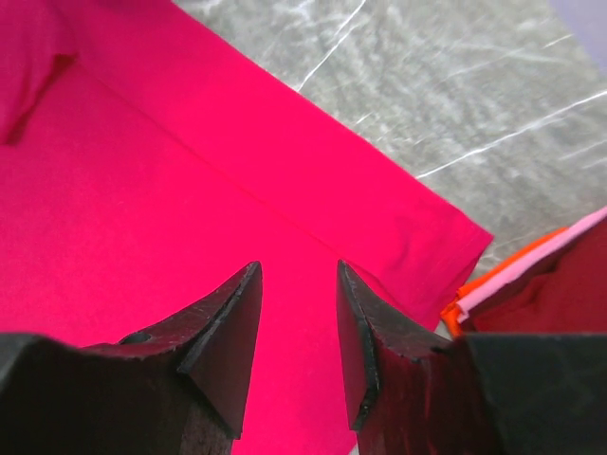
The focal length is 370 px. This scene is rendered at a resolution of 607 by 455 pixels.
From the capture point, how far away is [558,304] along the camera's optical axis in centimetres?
27.4

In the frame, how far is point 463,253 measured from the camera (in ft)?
1.170

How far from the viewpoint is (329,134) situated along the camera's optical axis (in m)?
0.348

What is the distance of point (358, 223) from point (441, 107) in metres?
0.137

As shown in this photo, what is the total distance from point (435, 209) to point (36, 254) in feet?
1.219

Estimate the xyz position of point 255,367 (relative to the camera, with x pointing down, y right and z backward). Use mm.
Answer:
(132, -52, -347)

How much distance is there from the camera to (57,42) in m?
0.330

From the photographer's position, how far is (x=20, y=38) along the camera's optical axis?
0.328m

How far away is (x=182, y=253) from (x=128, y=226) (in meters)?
0.055

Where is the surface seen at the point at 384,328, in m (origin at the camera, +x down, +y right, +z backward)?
(0.023, 0.016, -0.083)

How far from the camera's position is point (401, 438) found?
56mm

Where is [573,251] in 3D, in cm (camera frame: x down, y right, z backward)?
(2.1, 20.7, -29.1)

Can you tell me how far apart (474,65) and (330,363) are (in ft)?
1.039

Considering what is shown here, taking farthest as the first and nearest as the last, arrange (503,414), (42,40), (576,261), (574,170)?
(574,170) → (42,40) → (576,261) → (503,414)

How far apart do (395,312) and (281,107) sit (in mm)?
287

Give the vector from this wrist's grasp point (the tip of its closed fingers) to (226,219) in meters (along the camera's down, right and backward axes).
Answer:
(-0.024, -0.073, -0.194)

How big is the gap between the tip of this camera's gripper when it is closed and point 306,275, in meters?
0.200

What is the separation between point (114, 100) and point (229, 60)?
110 millimetres

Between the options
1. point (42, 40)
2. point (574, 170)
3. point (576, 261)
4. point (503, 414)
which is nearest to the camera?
point (503, 414)

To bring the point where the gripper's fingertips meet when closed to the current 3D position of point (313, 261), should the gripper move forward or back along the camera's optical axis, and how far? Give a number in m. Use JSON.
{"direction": "forward", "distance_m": 0.198}

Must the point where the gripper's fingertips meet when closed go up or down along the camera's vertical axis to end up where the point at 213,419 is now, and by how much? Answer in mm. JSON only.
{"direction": "down", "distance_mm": 24}

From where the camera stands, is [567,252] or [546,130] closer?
[567,252]

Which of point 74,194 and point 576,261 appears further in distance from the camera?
point 74,194

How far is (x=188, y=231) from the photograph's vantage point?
1.122 feet

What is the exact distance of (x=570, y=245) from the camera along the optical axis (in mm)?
310

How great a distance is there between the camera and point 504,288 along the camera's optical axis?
31.4cm

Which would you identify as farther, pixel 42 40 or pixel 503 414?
pixel 42 40
